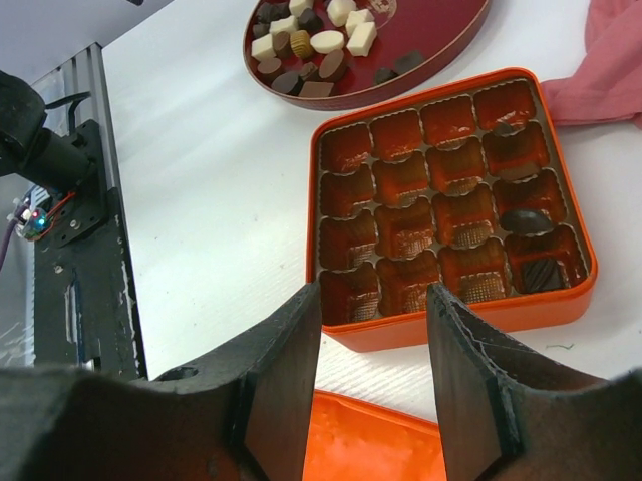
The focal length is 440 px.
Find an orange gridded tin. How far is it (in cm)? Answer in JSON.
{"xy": [424, 165], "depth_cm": 33.3}
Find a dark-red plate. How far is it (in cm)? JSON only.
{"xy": [430, 27], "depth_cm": 45.1}
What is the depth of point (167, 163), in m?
0.509
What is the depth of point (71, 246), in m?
0.493
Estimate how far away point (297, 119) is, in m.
0.466
